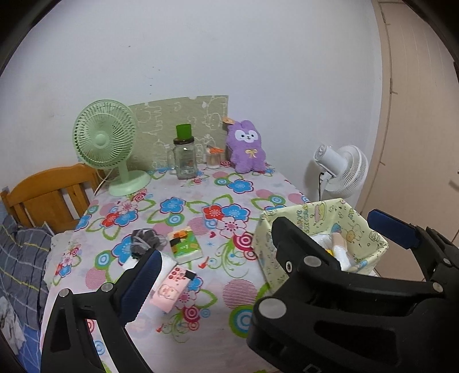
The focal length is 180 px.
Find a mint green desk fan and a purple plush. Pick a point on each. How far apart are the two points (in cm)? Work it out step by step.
Mint green desk fan: at (106, 126), depth ~ 35.6 cm
Purple plush: at (243, 139), depth ~ 62.5 cm
Offset across the image ~ 38.2 cm
Depth offset = 62.5 - 35.6 = 26.9 cm
Distance = sqrt(offset across the image**2 + depth offset**2) = sqrt(38.2**2 + 26.9**2) = 46.7 cm
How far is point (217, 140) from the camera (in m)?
0.71
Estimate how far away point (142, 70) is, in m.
0.46
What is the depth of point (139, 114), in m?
0.56
